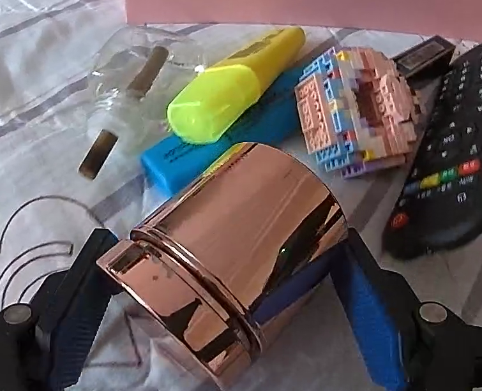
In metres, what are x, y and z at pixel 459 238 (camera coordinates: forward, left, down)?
(0.104, -0.065, 0.015)

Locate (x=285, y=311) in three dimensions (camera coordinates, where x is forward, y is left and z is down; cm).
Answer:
(9.3, -1.1, 2.9)

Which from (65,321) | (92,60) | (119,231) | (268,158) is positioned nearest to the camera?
(65,321)

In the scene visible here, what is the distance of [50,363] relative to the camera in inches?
2.64

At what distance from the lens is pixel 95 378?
0.098 meters

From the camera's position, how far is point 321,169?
15.0 centimetres

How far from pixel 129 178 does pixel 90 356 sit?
64mm

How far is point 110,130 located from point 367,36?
16.2 centimetres

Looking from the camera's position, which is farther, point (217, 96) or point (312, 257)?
point (217, 96)

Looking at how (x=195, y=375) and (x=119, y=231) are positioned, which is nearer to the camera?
(x=195, y=375)

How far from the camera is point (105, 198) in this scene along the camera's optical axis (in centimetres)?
13.1

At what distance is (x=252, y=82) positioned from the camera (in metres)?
0.135

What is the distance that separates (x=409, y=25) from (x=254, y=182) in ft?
0.631

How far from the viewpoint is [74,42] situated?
0.586 feet

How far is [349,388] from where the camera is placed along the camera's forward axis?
10.4cm

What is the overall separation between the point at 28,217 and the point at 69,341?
0.204ft

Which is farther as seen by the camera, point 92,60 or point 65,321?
point 92,60

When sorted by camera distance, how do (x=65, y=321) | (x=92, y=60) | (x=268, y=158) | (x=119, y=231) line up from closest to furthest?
1. (x=65, y=321)
2. (x=268, y=158)
3. (x=119, y=231)
4. (x=92, y=60)

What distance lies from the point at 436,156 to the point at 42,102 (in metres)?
0.164

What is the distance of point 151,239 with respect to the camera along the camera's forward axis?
8.7 centimetres

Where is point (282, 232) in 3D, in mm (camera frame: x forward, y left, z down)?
(92, -10, 9)

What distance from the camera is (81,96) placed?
0.157 meters

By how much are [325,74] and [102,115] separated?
0.292ft
